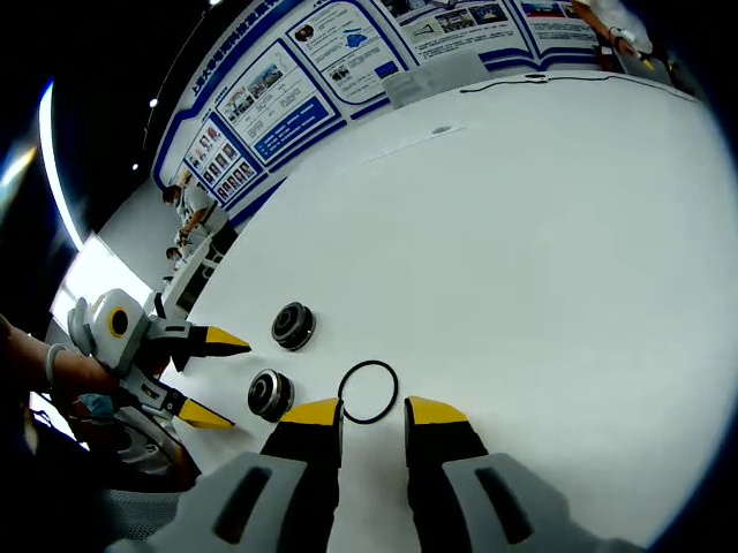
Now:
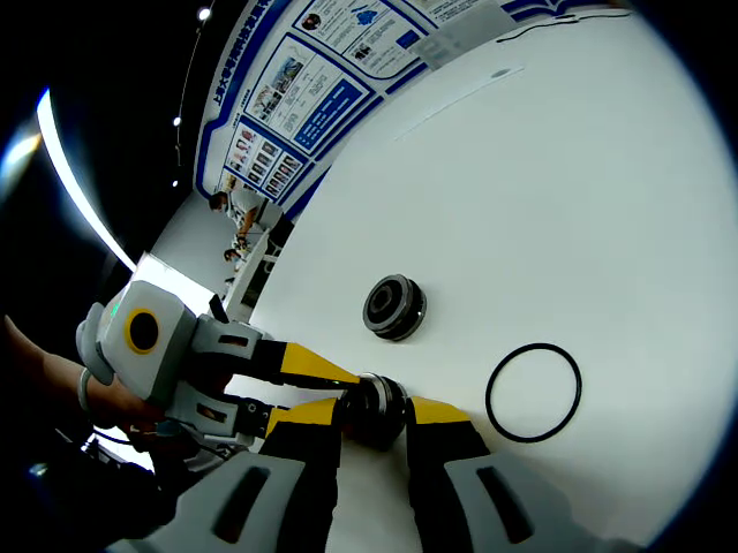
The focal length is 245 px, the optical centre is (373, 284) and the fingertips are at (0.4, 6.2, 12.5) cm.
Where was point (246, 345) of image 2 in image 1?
[183, 330]
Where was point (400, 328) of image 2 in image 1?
[294, 341]
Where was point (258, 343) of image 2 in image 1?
[191, 328]
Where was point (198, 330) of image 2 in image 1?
[150, 326]
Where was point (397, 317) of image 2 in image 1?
[292, 332]
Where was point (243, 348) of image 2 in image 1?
[182, 332]
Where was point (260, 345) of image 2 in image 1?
[192, 329]
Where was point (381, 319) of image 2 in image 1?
[281, 333]
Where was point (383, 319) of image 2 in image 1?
[283, 333]
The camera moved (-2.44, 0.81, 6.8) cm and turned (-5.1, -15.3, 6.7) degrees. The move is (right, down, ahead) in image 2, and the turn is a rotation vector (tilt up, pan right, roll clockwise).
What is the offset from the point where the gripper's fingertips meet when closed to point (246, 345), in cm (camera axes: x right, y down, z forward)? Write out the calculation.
In image 1: (183, 330)
Lens distortion: too large to triangulate
Estimated depth ≈ 14.3 cm
Right of the camera ≈ -8.4 cm
Down from the camera ≈ 4.0 cm
From the fingertips = (right, down, depth) - fingertips = (-8.4, 4.0, 14.3) - (0.4, 6.2, 12.5) = (-8.8, -2.2, 1.8) cm
Would the fingertips close on that exact spot? no
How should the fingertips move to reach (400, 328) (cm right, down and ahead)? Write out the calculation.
In image 1: (294, 341)
Lens distortion: too large to triangulate
Estimated depth ≈ 14.8 cm
Right of the camera = (x - centre x) · depth / focal length = (400 - 373) · 14.8 / 245 = 1.6 cm
Down from the camera = (y - centre y) · depth / focal length = (328 - 284) · 14.8 / 245 = 2.7 cm
From the fingertips = (right, down, depth) - fingertips = (1.6, 2.7, 14.8) - (0.4, 6.2, 12.5) = (1.2, -3.5, 2.3) cm
Would the fingertips close on that exact spot? no
